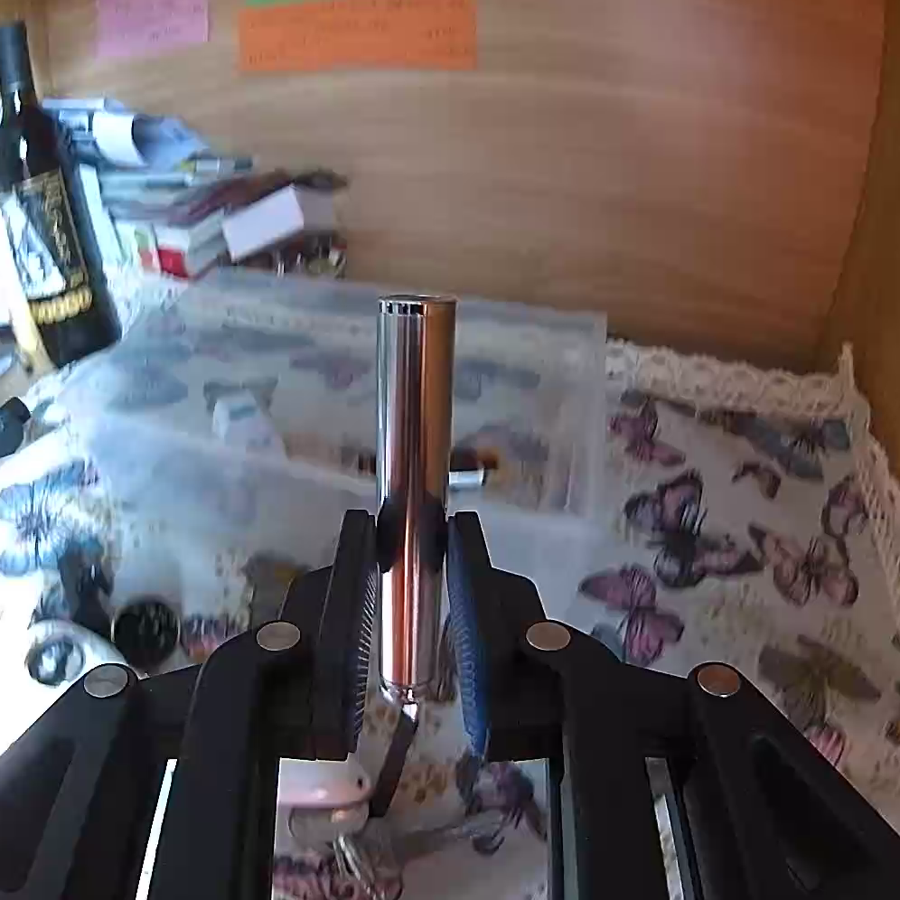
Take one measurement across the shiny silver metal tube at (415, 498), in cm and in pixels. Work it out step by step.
Real size ≈ 1.4 cm
Edges: (379, 497), (446, 500)
Size in pixels = √((446 - 379)² + (500 - 497)²) = 67 px
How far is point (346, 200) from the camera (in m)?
0.458
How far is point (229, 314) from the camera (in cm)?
41.4
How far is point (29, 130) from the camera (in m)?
0.305
